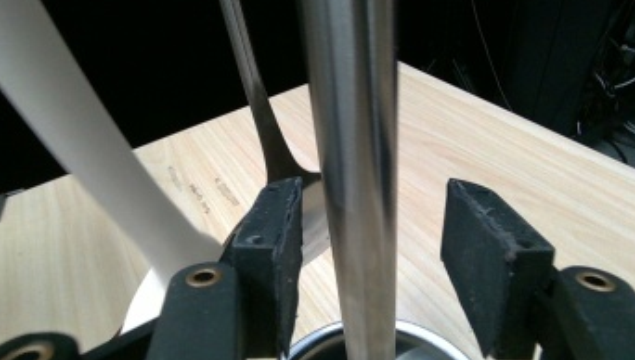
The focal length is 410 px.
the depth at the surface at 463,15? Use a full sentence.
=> Measured from the camera, the surface at 463,15 is 127.7 centimetres away.
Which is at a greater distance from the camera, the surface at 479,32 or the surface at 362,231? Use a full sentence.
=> Between the surface at 479,32 and the surface at 362,231, the more distant from the lens is the surface at 479,32.
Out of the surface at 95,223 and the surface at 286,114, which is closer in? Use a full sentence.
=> Of the surface at 95,223 and the surface at 286,114, the lower depth value goes to the surface at 95,223.
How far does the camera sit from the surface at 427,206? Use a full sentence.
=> Along the camera's viewing axis, the surface at 427,206 is 34.9 centimetres out.
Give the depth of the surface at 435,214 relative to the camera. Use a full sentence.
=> From where the picture was taken, the surface at 435,214 is about 34.2 centimetres away.
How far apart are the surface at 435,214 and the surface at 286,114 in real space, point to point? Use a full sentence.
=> The surface at 435,214 and the surface at 286,114 are 23.5 centimetres apart.
